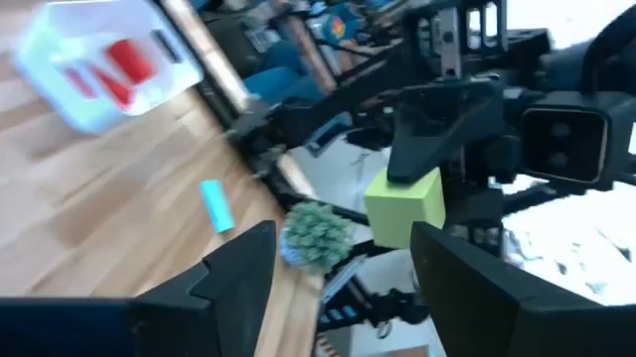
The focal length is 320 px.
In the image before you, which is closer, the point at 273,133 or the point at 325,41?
the point at 273,133

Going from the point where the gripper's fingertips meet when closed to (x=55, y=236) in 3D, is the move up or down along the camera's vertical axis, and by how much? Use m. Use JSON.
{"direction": "down", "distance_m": 0.039}

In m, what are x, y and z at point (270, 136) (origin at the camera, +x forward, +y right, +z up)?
(0.686, -0.105, 0.096)

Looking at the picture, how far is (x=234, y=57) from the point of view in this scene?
6.746 ft

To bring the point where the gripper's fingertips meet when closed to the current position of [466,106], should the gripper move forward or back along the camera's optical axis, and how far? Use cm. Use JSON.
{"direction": "forward", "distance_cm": 6.9}

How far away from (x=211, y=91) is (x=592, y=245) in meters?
3.62

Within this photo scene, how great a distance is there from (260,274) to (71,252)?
366 mm

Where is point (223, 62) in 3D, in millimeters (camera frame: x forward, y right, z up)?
(769, -233, 285)

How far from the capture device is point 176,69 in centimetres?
52.7

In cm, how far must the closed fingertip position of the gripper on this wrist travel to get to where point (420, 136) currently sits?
9.3

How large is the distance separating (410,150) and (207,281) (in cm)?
13.1

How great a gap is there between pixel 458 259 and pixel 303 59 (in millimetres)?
1642

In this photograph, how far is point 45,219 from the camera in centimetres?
33.5

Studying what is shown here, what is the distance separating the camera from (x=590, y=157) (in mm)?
183

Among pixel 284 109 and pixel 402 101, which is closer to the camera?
pixel 402 101

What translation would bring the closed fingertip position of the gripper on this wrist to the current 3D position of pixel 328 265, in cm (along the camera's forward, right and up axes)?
(53.3, 0.6, -14.8)

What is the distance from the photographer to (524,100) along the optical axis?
0.686 feet

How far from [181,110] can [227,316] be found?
590 mm

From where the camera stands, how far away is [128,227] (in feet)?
1.35

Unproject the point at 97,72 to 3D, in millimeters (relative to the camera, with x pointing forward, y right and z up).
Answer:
(437, -305, 149)

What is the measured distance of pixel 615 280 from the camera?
2.88 meters

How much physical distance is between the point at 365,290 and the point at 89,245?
75.0 centimetres

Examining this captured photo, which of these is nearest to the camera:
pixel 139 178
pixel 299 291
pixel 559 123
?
pixel 559 123

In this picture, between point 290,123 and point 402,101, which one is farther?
point 290,123

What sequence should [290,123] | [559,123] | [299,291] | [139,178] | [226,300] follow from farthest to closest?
[299,291] → [290,123] → [139,178] → [559,123] → [226,300]

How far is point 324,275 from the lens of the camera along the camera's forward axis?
32.18 inches

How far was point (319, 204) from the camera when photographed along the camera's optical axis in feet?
2.31
